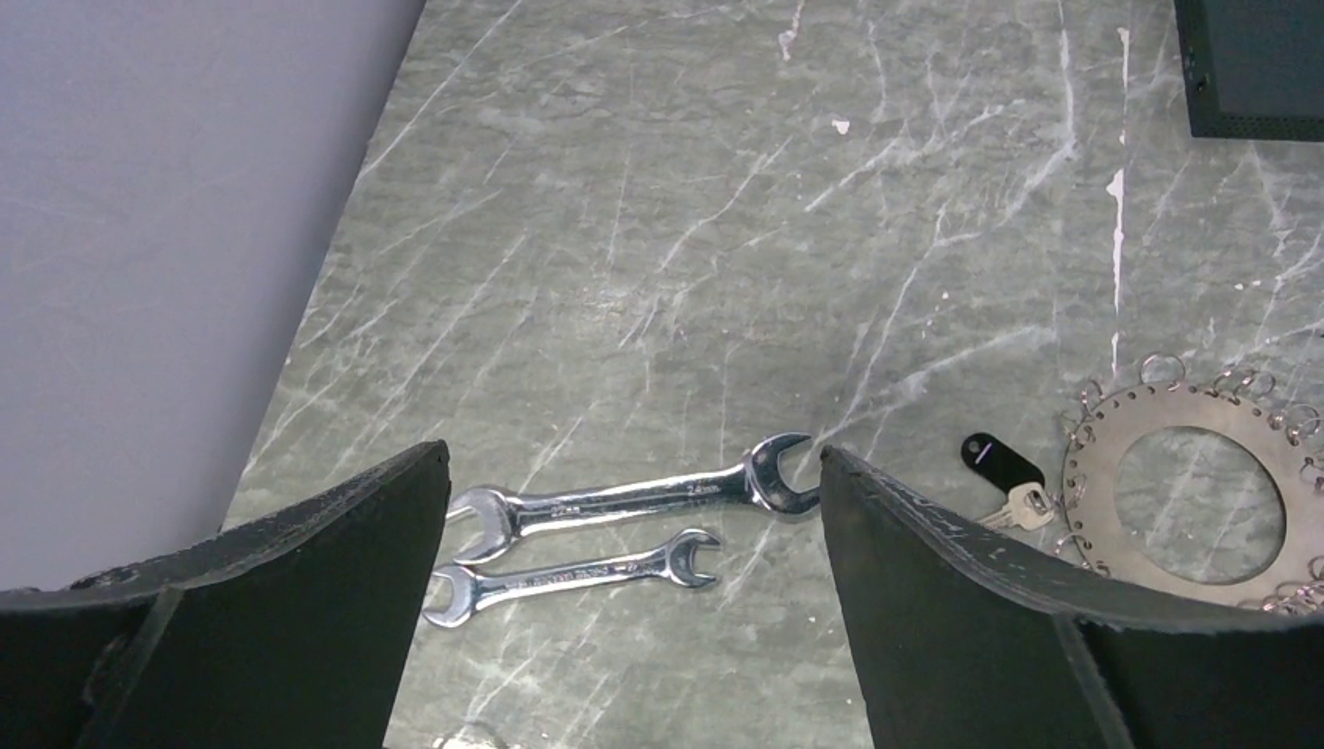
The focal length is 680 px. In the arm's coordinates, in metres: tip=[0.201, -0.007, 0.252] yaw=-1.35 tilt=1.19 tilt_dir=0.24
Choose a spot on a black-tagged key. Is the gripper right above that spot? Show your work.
Black-tagged key: pixel (1000, 462)
Where the gripper would land: (668, 539)
Gap right in the picture ≈ 0.188 m
Gap up in the picture ≈ 0.043 m
Picture right, in the arm's axes = (cos(yaw), sin(yaw)) = (cos(-1.35), sin(-1.35)) = (0.219, -0.976)
Picture up, in the arm's axes = (-sin(yaw), cos(yaw)) = (0.976, 0.219)
Move = gap right * picture right + gap up * picture up = 0.188 * (0.219, -0.976) + 0.043 * (0.976, 0.219) = (0.083, -0.174) m
Goal = tip + move = (0.201, -0.007) + (0.083, -0.174) = (0.284, -0.181) m
Distance to move = sqrt(0.083^2 + (-0.174)^2) = 0.193 m
Lined up (within 0.02 m)? 0.193 >= 0.02, so no
